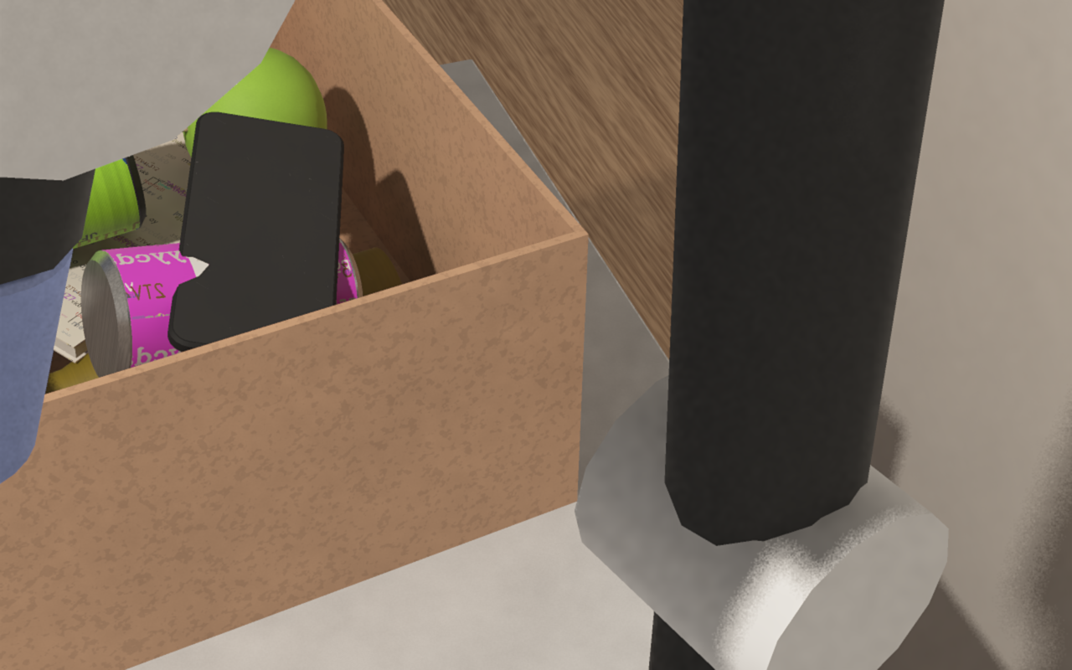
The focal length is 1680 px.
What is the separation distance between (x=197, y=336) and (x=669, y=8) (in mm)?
1798

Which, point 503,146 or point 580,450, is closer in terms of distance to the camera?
point 503,146

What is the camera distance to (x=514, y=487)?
82.1 cm

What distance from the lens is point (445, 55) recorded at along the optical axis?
2.348 metres

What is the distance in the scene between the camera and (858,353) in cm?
47.7

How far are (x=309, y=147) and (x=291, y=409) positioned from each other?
18.4cm

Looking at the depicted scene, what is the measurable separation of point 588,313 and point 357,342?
0.271 meters

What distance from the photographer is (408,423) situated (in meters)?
0.758

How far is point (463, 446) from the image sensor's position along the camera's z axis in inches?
30.90

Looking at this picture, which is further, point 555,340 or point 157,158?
point 157,158

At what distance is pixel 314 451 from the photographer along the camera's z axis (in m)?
0.740

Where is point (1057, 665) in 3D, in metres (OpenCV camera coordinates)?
(0.341, 0.216, 1.098)

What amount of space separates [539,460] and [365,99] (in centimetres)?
25.6

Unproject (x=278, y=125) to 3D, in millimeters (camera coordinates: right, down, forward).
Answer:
(-131, -107, 856)

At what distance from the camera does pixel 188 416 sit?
693 millimetres

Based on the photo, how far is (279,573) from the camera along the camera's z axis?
0.777 metres

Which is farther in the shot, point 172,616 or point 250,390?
point 172,616
